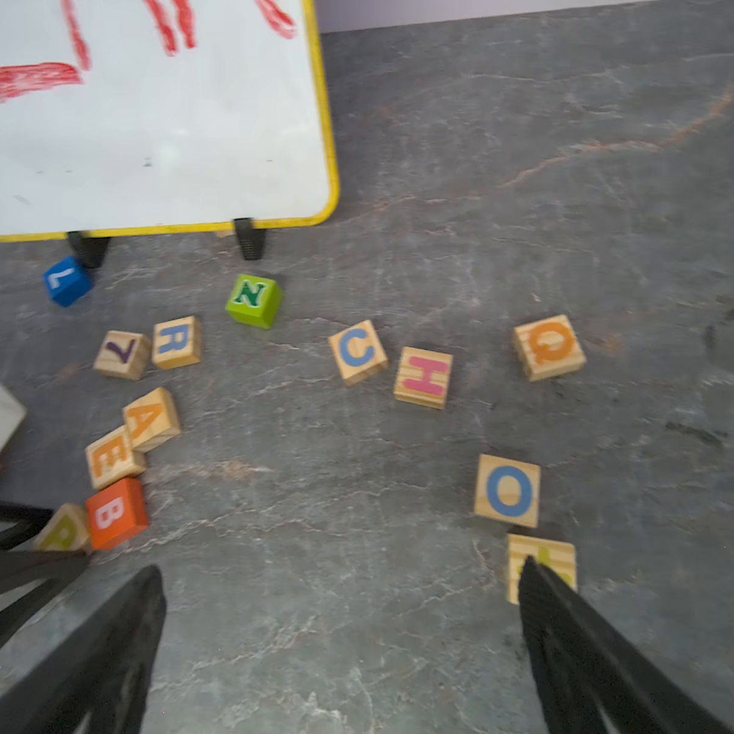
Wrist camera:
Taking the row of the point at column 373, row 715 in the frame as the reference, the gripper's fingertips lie above it.
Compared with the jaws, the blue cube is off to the left.
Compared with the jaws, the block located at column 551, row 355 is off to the right.
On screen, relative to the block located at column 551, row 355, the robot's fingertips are lower.
